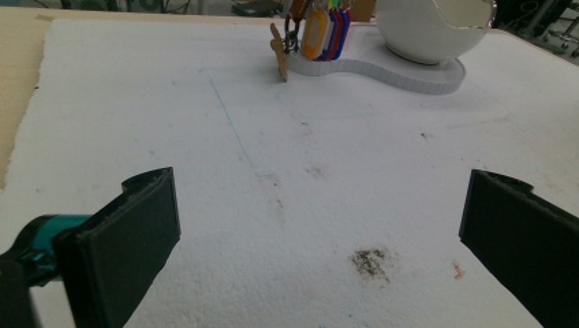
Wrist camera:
- sensor-to-spot at (544, 185) distance: 25.8 cm
- sensor-to-spot at (7, 172) distance: 16.9 cm
- sensor-to-spot at (339, 75) distance: 33.1 cm
- sensor-to-spot at (197, 200) distance: 17.9 cm
- sensor-to-spot at (370, 197) distance: 20.7 cm
- sensor-to-spot at (43, 157) distance: 18.0 cm
